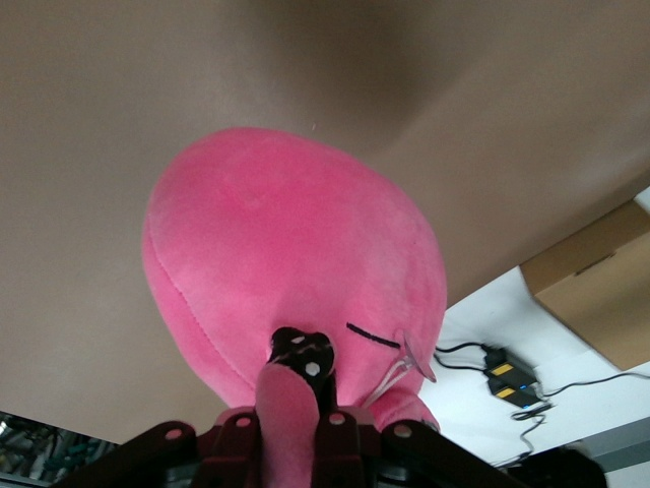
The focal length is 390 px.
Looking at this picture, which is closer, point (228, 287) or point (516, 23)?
point (228, 287)

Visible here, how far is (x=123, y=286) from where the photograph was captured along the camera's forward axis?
23.13 inches

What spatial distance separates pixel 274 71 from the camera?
1.283 ft

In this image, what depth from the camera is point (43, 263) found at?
1.827 feet

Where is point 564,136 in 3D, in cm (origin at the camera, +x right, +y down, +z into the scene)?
(26.4, -12.1, 43.5)

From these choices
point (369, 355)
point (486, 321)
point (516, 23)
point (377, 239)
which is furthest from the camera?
point (486, 321)

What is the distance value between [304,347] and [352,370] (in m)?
0.037

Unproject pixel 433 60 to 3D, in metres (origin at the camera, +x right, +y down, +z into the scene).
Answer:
(0.104, -0.182, 0.384)

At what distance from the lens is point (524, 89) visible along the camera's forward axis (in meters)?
0.403

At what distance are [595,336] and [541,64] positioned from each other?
413 mm

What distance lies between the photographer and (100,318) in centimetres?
63.7

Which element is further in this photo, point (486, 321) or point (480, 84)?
point (486, 321)

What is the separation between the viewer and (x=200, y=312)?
18.2 centimetres

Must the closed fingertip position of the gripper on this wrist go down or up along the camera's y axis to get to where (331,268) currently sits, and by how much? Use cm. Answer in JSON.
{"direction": "up", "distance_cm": 4.8}

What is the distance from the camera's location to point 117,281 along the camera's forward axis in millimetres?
581

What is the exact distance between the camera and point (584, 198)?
1.599 ft

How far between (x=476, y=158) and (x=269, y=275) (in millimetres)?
355

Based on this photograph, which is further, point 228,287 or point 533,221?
point 533,221

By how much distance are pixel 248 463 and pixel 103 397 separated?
87.4cm

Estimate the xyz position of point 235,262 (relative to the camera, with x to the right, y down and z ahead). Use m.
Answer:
(-0.044, 0.008, 0.186)

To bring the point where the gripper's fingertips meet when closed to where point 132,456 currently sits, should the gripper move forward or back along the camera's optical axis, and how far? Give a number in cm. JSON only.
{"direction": "back", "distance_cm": 6.4}

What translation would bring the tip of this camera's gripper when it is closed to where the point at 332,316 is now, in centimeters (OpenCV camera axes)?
(1.3, -2.8, 1.3)

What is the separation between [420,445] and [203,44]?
0.393m

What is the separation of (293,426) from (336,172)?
15.6 centimetres

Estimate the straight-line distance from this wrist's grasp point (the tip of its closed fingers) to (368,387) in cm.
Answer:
3.0

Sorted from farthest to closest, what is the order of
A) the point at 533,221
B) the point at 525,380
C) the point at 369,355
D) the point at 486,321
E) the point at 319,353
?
the point at 525,380, the point at 486,321, the point at 533,221, the point at 369,355, the point at 319,353

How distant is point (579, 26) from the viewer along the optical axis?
0.365m
